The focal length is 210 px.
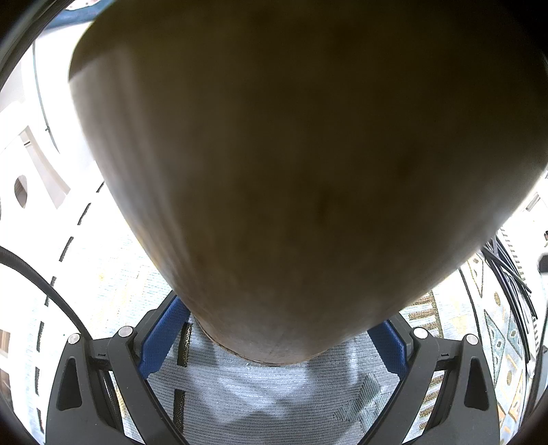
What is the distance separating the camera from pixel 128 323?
0.341 ft

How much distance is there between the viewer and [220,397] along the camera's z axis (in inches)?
3.42

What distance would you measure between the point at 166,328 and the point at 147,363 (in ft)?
0.074

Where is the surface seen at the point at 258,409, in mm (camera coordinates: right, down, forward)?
(-8, 100, 85)

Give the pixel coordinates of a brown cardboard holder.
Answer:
(291,154)

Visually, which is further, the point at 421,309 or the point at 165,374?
the point at 421,309

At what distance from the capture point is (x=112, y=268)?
4.91 inches

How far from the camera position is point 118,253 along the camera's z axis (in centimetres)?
13.3

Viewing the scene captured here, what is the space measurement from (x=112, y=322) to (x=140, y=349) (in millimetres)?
69

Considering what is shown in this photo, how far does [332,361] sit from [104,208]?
229 millimetres

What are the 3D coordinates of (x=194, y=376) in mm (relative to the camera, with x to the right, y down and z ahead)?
(-44, 84, 93)

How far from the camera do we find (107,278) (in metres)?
0.119

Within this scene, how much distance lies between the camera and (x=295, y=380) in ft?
0.322

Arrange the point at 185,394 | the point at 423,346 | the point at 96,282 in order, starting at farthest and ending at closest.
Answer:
the point at 96,282, the point at 185,394, the point at 423,346

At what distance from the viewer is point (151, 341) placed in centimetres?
6.9

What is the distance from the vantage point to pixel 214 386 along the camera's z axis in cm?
9.1

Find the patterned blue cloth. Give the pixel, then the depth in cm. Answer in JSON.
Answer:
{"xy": [260, 403], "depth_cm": 8.7}
